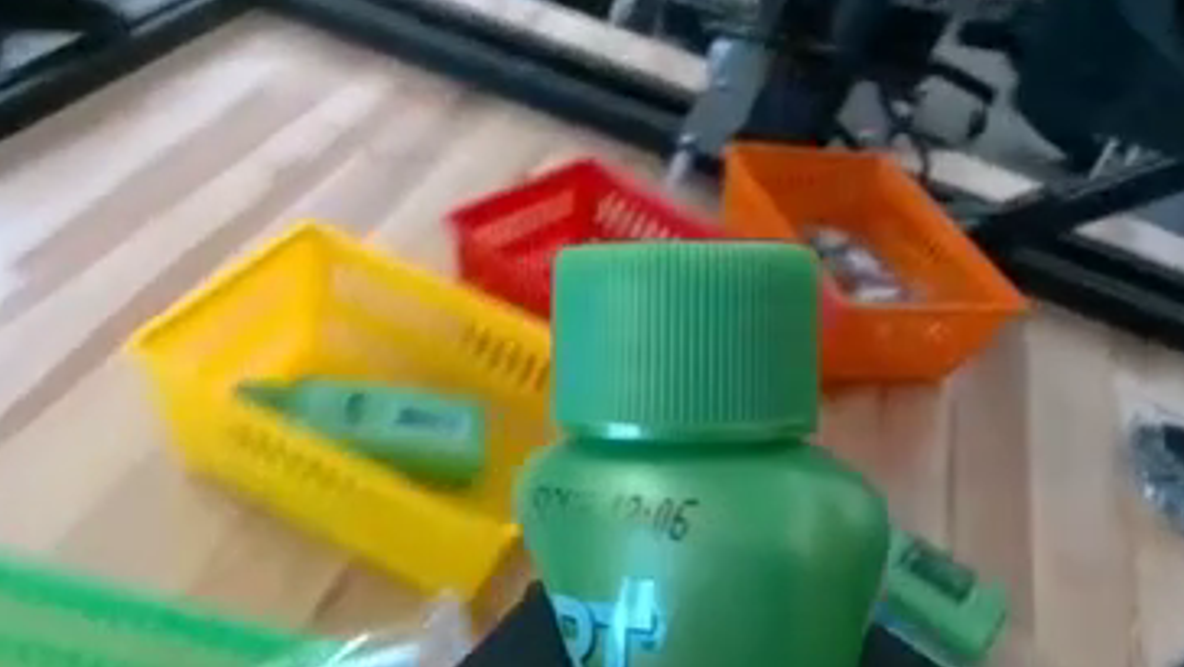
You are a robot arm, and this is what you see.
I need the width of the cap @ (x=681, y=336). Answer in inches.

0.8 in

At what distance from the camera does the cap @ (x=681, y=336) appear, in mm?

77 mm

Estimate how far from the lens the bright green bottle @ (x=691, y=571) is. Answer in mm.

75 mm

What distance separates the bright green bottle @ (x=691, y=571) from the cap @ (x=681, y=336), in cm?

1.7 cm

